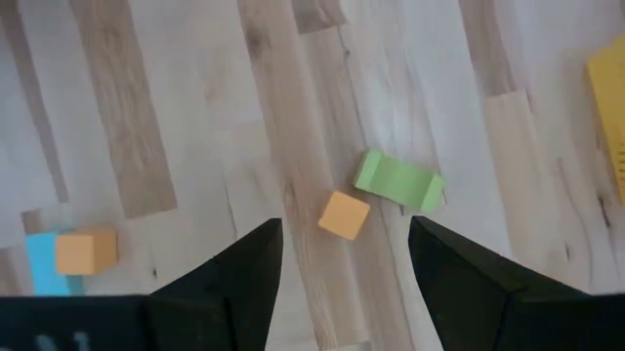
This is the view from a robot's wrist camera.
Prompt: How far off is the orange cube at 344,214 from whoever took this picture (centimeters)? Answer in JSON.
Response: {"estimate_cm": 23.1}

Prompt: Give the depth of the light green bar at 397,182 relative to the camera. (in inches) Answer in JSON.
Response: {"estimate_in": 9.7}

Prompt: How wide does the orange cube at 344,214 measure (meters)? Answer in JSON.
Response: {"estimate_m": 0.030}

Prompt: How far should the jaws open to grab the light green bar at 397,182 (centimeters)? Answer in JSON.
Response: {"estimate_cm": 3.1}

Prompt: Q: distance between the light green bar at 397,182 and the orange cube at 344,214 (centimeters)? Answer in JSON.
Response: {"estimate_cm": 5.2}

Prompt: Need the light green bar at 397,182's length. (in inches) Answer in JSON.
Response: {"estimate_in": 2.5}

